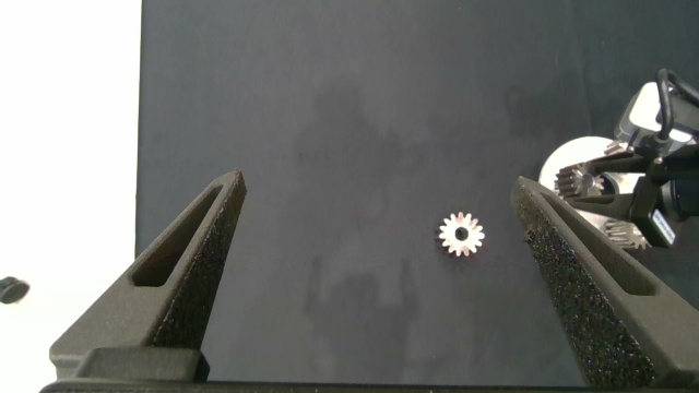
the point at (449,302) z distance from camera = 16 in
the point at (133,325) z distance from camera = 3 in
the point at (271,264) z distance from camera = 17 in
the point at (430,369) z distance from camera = 16 in
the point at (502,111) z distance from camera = 18 in
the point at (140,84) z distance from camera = 19 in
